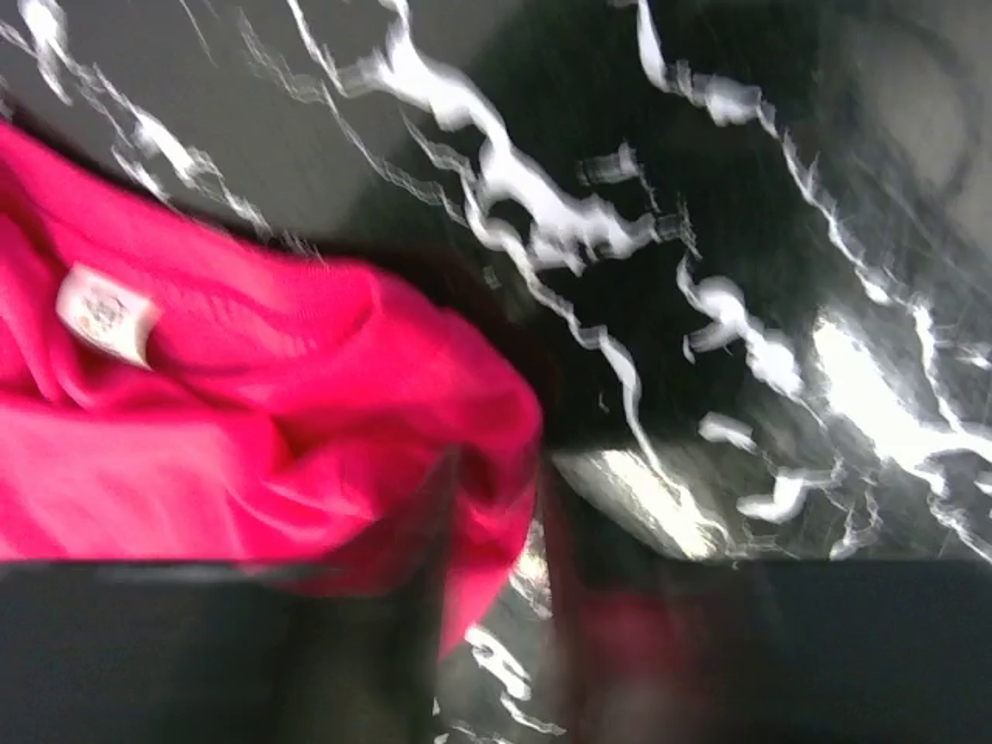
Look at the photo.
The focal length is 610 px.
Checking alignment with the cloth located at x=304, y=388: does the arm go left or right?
Left
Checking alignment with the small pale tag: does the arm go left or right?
Left
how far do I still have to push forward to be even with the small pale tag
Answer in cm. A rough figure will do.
About 4 cm
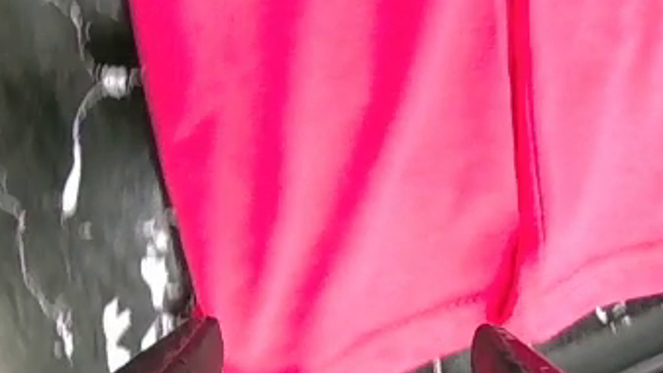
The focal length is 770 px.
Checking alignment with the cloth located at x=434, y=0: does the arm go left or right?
Right
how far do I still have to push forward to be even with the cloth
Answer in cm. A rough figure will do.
About 12 cm
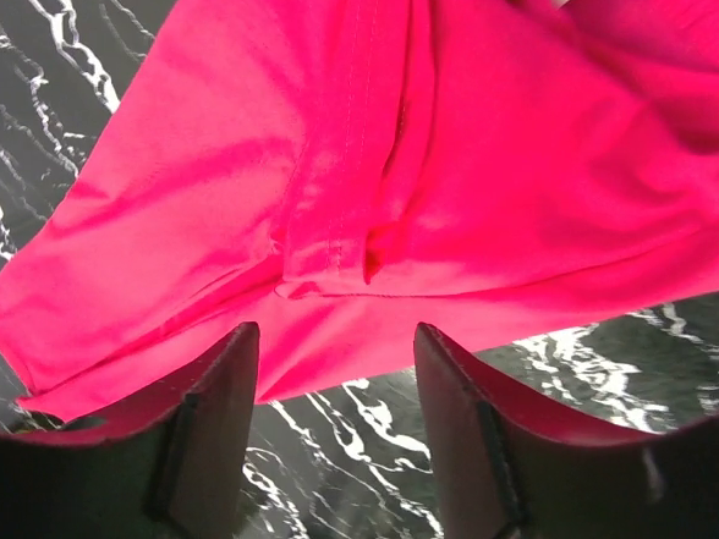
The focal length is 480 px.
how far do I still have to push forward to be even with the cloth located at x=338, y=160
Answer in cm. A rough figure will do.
About 9 cm
